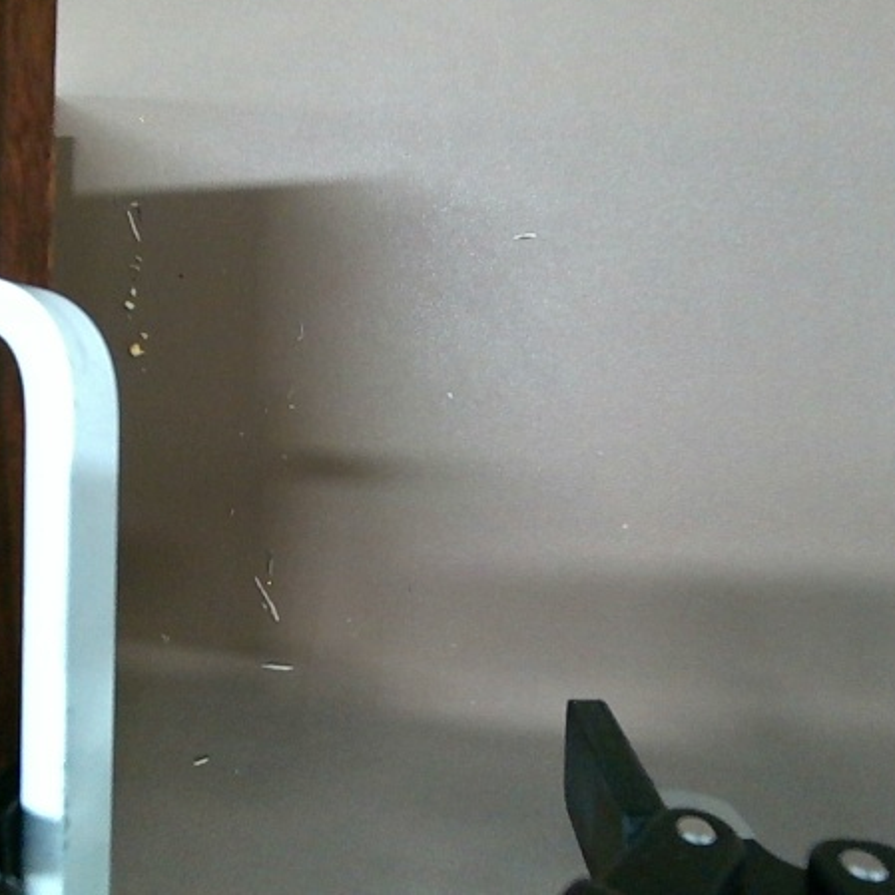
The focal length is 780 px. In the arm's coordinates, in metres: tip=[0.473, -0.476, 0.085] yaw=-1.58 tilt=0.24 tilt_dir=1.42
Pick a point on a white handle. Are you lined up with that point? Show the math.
White handle: at (52, 337)
Going straight down, the gripper lands at: (425, 595)
Error right in the image ≈ -0.022 m
Error up in the image ≈ 0.079 m
Image right, in the arm's axes = (cos(yaw), sin(yaw)) = (cos(-1.58), sin(-1.58)) = (-0.009, -1.000)
Image up, in the arm's axes = (-sin(yaw), cos(yaw)) = (1.000, -0.009)
Move = error right · image right + error up · image up = -0.022 · (-0.009, -1.000) + 0.079 · (1.000, -0.009) = (0.079, 0.021) m
New position = tip + move = (0.473, -0.476) + (0.079, 0.021) = (0.552, -0.455) m
Distance to move = √(0.079² + 0.021²) = 0.082 m
Lined up (within 0.02 m)? 0.082 ≥ 0.02, so no
